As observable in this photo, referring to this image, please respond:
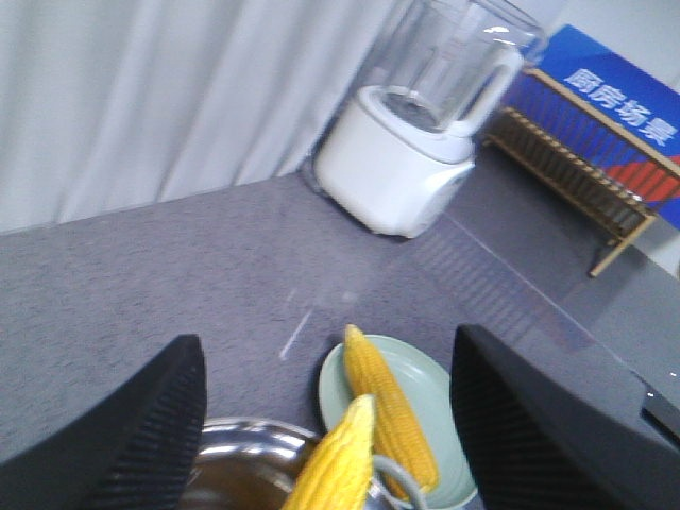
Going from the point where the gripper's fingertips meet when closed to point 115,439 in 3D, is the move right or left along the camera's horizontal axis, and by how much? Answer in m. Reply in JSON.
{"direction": "left", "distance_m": 0.030}

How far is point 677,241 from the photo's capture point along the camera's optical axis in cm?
130.1

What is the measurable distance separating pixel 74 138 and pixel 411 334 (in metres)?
0.455

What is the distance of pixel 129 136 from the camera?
1.960 ft

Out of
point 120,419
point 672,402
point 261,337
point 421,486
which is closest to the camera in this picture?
point 120,419

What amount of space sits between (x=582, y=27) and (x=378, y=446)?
3.899 feet

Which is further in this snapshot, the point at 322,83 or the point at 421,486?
the point at 322,83

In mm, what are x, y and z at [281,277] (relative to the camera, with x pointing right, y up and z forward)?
(-59, -60, 651)

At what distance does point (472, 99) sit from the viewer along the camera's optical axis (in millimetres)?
785

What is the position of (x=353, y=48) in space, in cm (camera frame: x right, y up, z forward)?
(3.5, 25.4, 73.7)

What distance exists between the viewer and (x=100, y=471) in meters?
0.065

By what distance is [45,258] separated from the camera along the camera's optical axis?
0.518 m

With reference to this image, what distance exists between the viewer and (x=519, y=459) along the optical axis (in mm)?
86

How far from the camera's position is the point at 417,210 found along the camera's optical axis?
0.769 metres

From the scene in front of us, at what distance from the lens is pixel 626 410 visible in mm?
783

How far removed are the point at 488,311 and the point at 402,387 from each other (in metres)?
0.279

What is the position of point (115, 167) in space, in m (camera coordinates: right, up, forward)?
(-0.232, 0.068, 0.572)

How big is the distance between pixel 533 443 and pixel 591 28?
1.423m

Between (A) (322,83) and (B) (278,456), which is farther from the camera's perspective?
(A) (322,83)

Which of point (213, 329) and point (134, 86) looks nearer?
point (134, 86)

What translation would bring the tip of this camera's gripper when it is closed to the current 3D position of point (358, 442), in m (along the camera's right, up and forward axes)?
(0.018, -0.099, 0.198)

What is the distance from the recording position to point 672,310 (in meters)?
1.136

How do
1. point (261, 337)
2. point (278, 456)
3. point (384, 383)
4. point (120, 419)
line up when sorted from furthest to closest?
point (261, 337) > point (384, 383) > point (278, 456) > point (120, 419)

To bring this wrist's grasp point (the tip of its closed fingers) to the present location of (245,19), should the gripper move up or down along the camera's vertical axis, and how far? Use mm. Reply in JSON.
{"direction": "up", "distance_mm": 242}

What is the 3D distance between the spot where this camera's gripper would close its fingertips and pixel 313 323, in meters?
0.505

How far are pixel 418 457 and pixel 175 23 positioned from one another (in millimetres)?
479

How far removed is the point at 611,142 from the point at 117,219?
3.157 ft
